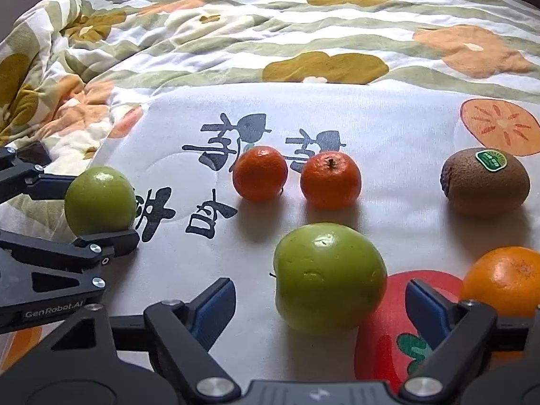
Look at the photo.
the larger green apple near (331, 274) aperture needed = 4.5 cm
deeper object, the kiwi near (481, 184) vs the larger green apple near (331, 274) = the kiwi
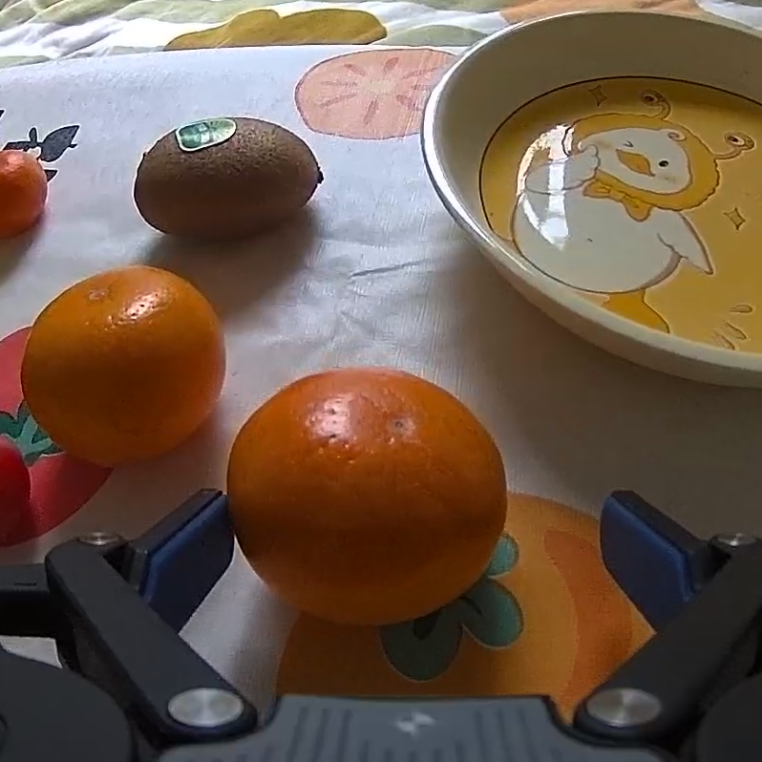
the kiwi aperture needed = 4.2 cm
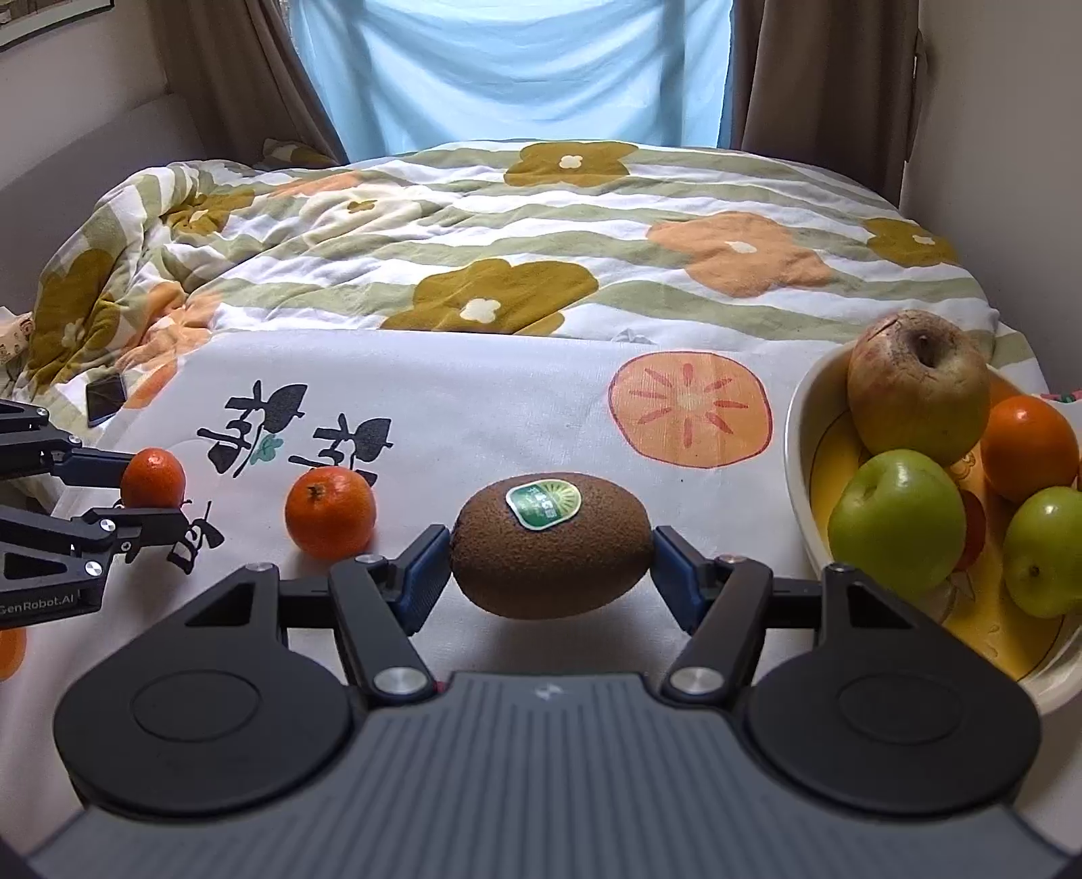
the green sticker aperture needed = 1.8 cm
